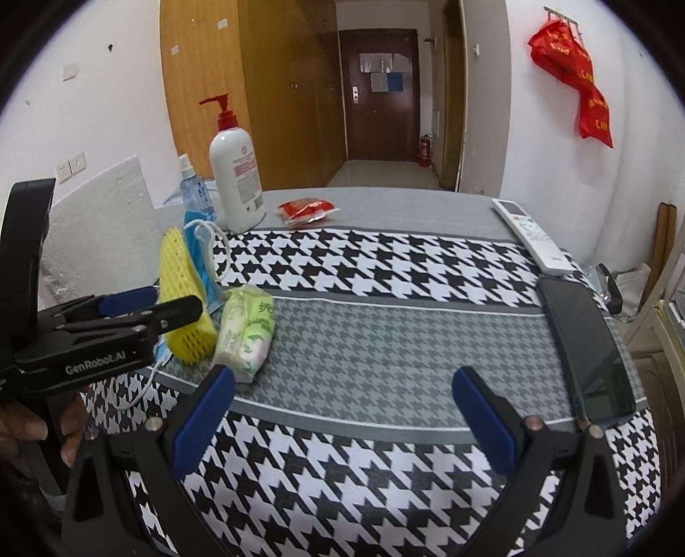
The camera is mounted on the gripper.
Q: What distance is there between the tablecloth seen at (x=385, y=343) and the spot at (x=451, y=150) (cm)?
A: 268.3
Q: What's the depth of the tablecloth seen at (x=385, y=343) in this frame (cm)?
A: 19.2
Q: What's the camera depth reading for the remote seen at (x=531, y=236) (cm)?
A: 26.5
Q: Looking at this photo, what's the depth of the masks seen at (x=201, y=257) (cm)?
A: 19.4
